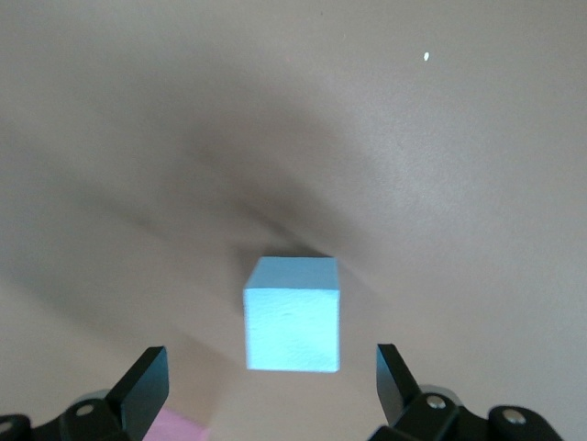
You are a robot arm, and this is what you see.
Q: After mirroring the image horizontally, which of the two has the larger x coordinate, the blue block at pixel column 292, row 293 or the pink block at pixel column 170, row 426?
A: the pink block
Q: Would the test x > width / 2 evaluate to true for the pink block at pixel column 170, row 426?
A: no
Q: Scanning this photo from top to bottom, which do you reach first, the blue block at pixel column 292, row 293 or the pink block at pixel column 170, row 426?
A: the blue block
